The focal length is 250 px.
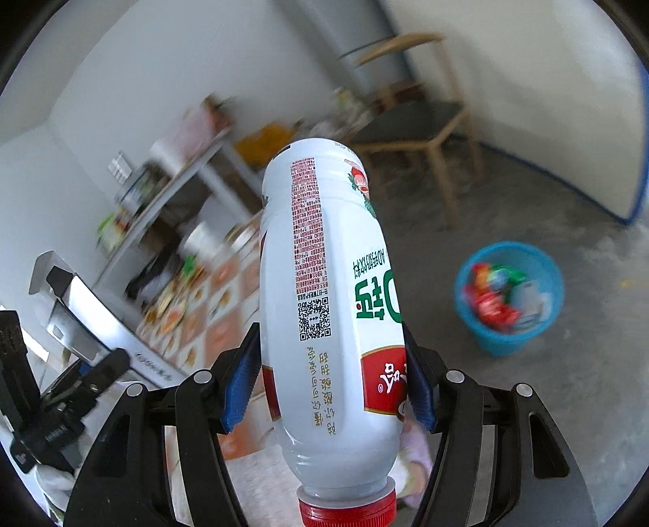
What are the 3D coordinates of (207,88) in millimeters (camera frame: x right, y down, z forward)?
(-1035, -1500, 1519)

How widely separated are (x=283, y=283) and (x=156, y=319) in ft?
2.511

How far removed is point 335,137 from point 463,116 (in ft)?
2.931

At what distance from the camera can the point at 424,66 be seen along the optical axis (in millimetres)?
1077

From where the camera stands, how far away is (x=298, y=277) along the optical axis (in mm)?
85

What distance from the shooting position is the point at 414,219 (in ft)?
3.398

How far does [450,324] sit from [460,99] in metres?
0.809

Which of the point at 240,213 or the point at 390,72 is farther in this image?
the point at 390,72

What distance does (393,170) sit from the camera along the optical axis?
4.573 feet

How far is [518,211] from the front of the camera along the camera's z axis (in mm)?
750

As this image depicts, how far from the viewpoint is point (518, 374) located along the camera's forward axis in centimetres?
46.8

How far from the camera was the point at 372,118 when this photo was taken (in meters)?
1.522

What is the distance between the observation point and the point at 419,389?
73mm

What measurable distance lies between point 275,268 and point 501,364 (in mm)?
691

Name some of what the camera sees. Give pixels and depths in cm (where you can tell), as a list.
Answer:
- round blue basket (509,339): 37.5 cm
- wooden chair (421,122): 70.8 cm
- rough grey floor (581,378)
- smooth white plastic bottle (324,304): 7.8 cm

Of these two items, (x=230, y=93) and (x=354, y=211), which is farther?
(x=230, y=93)

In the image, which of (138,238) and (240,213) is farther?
(138,238)

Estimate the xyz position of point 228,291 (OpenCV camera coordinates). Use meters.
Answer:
(-0.203, 0.050, 0.468)
